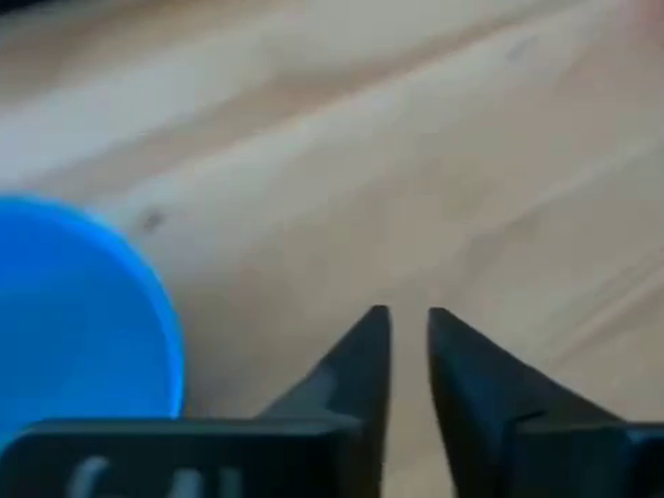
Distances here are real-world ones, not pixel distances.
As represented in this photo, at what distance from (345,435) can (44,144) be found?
23.2cm

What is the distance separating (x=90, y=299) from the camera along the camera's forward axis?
7.61 inches

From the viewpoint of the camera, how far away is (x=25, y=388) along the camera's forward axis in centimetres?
19.1

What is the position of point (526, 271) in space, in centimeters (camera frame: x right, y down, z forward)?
(9.6, 1.1, 21.2)

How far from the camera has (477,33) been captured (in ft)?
0.770

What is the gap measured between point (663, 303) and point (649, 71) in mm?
132

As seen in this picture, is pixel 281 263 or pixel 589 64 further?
pixel 589 64

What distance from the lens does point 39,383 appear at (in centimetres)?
19.2

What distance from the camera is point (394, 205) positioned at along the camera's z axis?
216 mm

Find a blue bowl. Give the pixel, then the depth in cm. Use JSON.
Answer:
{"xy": [42, 325], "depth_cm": 19.4}

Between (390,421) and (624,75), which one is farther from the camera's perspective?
(624,75)

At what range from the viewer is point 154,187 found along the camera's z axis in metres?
0.214

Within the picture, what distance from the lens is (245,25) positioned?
230 millimetres

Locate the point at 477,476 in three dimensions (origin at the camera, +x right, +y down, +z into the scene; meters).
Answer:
(0.024, 0.037, 0.070)

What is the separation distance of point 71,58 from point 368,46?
0.468 feet

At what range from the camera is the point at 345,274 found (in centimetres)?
21.0

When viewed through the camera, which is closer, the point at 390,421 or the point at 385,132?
the point at 390,421

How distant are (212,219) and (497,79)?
16.2 centimetres
